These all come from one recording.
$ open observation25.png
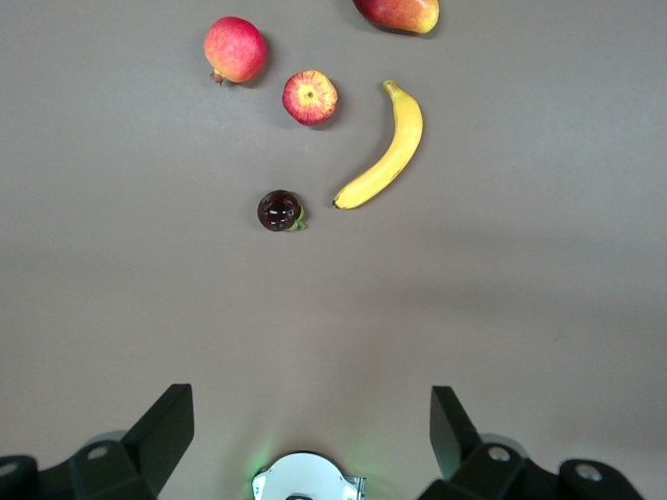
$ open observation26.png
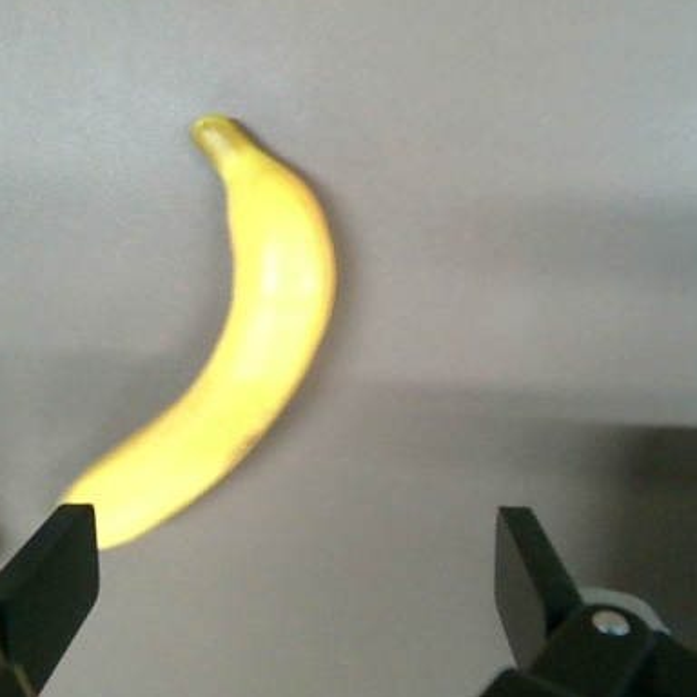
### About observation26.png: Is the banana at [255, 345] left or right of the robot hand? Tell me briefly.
Left, judging by the image.

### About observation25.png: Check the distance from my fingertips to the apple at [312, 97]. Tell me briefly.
Around 449 millimeters, I'd say.

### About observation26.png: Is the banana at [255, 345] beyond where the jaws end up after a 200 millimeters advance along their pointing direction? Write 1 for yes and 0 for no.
0

